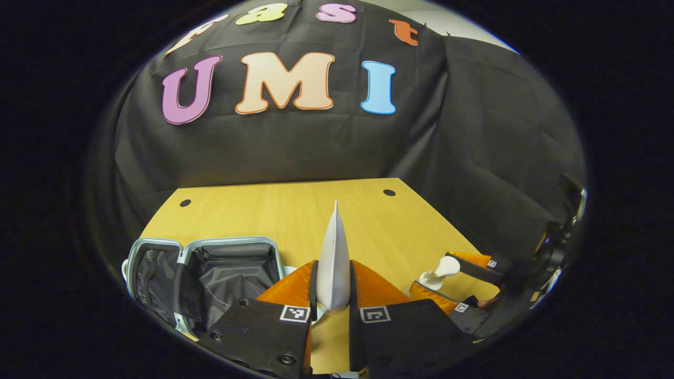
Find the depth of the surface at (341, 155).
Answer:
69.5 cm
Find the depth of the surface at (319, 165).
Answer:
69.4 cm
Find the depth of the surface at (265, 170).
Answer:
63.2 cm
Find the depth of the surface at (407, 183).
Answer:
90.5 cm
Find the depth of the surface at (248, 136).
Answer:
53.0 cm
Find the depth of the surface at (346, 160).
Answer:
71.7 cm
